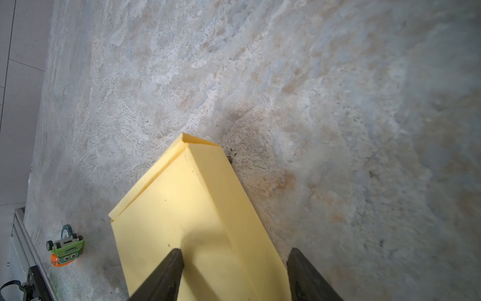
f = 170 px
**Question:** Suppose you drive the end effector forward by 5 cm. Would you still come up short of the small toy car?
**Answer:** Yes

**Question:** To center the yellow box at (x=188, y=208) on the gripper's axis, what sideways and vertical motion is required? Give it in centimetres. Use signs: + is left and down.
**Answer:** [2.3, -2.3]

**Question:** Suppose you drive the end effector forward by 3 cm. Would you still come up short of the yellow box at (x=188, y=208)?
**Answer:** No

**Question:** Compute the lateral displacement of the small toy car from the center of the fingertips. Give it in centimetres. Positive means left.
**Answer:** 23.3

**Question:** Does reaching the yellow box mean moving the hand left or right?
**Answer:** left

